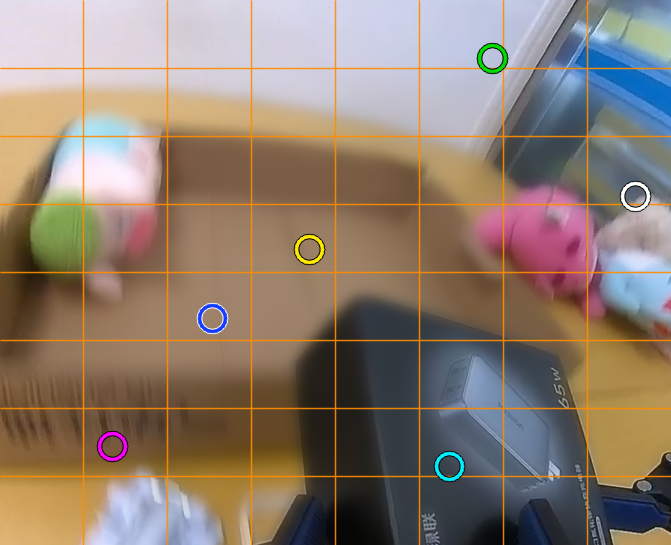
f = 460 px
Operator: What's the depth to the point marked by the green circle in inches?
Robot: 38.6
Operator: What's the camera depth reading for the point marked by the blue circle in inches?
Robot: 14.0
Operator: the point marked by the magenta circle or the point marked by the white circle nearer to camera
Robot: point marked by the magenta circle
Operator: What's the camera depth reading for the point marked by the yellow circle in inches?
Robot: 19.0
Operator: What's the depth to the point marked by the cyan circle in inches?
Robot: 4.1
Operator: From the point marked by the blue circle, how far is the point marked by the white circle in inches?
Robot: 34.3
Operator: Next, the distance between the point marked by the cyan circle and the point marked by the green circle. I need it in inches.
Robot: 43.4
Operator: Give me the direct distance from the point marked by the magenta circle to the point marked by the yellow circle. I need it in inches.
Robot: 11.8
